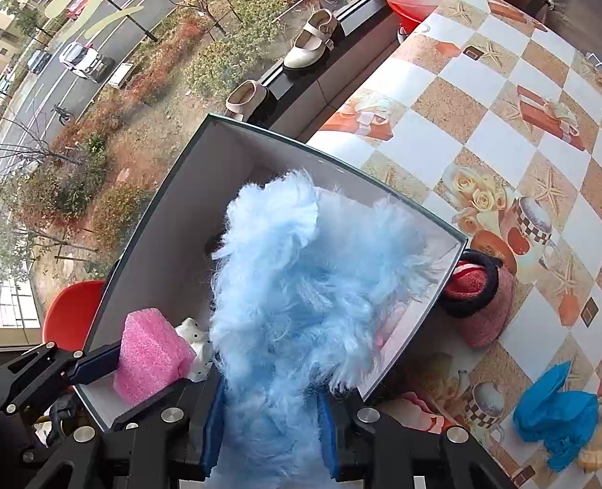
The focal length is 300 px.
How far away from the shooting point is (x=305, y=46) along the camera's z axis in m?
0.707

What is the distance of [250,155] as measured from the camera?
0.276 metres

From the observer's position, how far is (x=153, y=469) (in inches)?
1.85

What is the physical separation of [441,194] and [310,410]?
0.763 ft

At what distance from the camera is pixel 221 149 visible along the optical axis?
243mm

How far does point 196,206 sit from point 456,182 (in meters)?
0.240

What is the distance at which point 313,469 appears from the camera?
0.258ft

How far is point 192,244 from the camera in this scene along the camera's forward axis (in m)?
0.277

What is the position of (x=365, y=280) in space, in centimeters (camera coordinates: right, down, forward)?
(1.8, 1.0, 8.3)

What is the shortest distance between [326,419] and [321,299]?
3.5cm

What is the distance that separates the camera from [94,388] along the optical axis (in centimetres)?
21.5

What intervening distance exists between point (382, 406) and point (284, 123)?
0.815 metres

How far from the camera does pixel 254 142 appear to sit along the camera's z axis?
22.8 cm

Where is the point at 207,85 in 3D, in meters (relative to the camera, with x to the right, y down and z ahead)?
(-0.631, -1.169, 1.859)

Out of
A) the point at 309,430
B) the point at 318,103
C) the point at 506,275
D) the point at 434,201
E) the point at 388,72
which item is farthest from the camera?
the point at 318,103

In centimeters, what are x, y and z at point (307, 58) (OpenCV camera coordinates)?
(3.1, -51.7, 70.8)

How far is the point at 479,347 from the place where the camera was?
0.216 m

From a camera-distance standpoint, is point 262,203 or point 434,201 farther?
point 434,201

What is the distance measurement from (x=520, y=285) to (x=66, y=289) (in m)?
0.751

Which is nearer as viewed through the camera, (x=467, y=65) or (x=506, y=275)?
(x=506, y=275)

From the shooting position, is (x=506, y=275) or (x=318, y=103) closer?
(x=506, y=275)

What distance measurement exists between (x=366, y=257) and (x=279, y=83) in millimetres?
830

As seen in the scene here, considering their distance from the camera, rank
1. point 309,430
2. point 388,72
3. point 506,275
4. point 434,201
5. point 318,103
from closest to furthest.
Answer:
point 309,430 → point 506,275 → point 434,201 → point 388,72 → point 318,103
